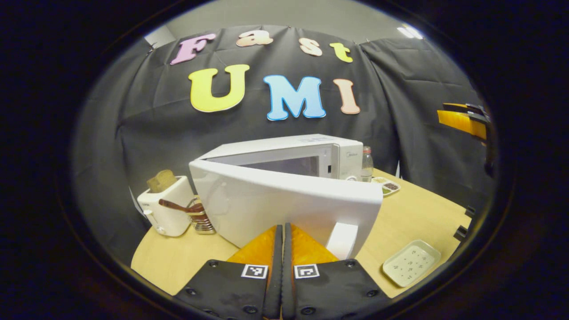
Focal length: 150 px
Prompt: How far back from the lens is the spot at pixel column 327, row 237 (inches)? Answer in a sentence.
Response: The spot at pixel column 327, row 237 sits 5.1 inches from the camera.

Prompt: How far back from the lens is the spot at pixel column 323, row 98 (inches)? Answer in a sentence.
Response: The spot at pixel column 323, row 98 sits 31.5 inches from the camera.

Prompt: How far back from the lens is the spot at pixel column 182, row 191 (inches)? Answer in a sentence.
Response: The spot at pixel column 182, row 191 sits 17.0 inches from the camera.

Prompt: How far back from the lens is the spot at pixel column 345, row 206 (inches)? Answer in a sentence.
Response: The spot at pixel column 345, row 206 sits 4.4 inches from the camera.

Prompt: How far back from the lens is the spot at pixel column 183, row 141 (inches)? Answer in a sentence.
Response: The spot at pixel column 183, row 141 sits 24.3 inches from the camera.

